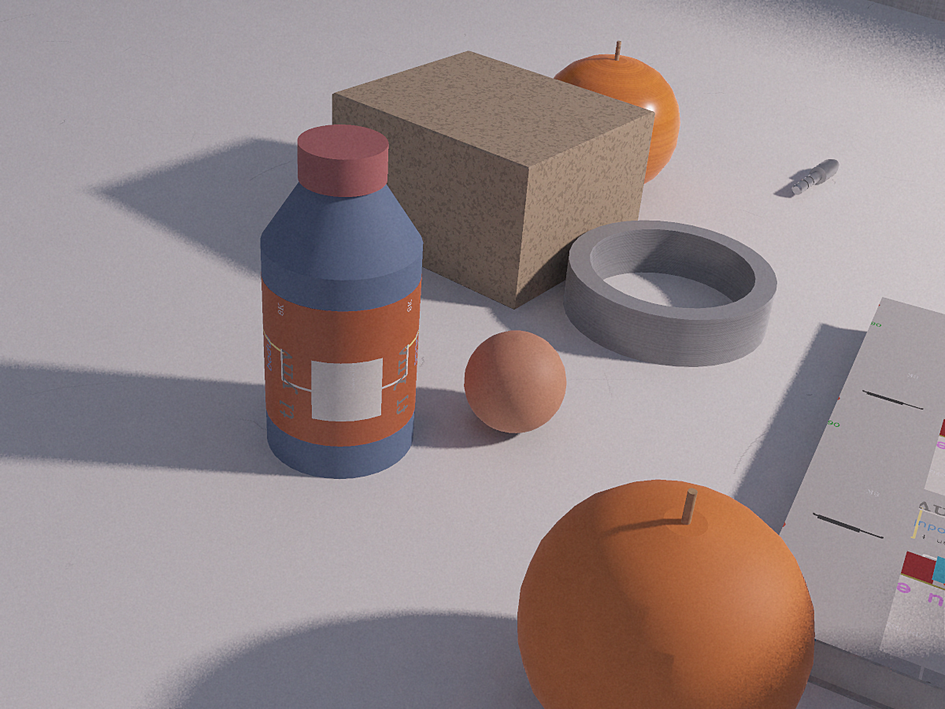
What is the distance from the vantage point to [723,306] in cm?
49.6

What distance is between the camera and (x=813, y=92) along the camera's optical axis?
820 millimetres

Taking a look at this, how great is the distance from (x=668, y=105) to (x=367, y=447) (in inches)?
11.67

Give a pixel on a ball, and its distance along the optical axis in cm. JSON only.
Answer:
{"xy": [515, 381], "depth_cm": 42.3}

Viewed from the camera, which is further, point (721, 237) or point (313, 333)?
point (721, 237)

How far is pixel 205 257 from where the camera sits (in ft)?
1.81

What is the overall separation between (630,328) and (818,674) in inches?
7.28

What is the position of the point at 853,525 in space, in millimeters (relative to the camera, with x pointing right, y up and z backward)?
(129, -58, -388)

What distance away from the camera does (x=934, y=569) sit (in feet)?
1.22

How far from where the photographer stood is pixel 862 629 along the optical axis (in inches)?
13.63

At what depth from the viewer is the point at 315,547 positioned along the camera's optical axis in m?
0.39

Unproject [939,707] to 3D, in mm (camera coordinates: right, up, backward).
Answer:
(137, -104, -335)

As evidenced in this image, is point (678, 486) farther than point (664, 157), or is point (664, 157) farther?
point (664, 157)

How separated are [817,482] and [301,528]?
183 millimetres

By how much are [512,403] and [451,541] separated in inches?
2.37

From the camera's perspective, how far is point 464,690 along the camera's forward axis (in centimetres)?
33.9

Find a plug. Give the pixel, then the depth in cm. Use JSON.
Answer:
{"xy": [817, 176], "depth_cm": 66.9}

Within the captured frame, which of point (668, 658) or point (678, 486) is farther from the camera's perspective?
point (678, 486)

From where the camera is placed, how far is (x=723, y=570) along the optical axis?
0.933ft
